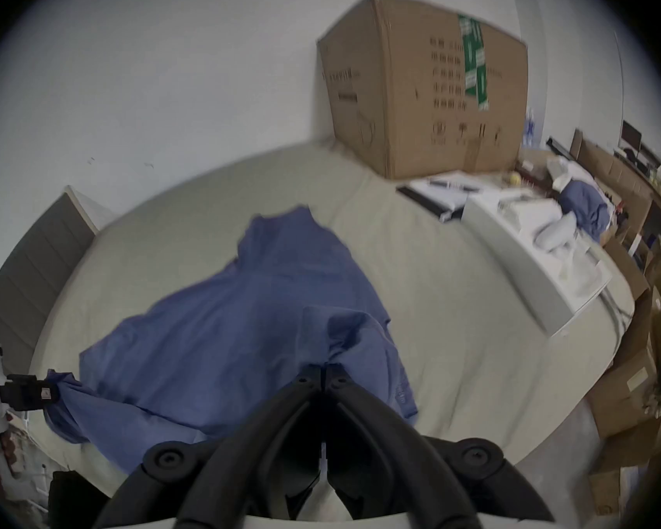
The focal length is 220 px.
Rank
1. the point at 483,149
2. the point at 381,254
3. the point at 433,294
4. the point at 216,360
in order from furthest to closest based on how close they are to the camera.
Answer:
1. the point at 483,149
2. the point at 381,254
3. the point at 433,294
4. the point at 216,360

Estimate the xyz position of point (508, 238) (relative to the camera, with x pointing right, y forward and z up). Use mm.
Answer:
(281, 274, 45)

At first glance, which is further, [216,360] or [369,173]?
[369,173]

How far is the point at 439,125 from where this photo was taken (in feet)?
1.465

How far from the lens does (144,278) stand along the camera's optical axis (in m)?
0.393

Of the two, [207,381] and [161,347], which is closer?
[207,381]

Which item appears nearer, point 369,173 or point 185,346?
point 185,346

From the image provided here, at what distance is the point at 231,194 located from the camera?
607mm

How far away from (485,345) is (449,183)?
410 mm

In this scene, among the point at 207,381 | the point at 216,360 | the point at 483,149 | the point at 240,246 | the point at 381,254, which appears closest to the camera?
the point at 207,381

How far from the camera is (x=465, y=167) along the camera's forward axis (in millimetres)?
547

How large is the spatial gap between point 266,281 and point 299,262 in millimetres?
58

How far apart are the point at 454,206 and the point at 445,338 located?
0.287 meters

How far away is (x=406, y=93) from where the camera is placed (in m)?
0.384

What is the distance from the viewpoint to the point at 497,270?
0.974 feet

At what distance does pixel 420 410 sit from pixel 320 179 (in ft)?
1.860

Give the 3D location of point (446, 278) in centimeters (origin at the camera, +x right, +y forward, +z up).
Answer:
(17.5, 30.4, -2.0)

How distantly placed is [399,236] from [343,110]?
2.046ft

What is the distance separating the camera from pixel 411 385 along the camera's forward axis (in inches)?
8.26

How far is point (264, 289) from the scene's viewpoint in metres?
0.317

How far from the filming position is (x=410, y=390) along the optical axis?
20.4 cm

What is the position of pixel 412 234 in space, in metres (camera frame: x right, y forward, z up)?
(0.147, 0.379, 0.054)

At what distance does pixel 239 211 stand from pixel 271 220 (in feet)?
0.489
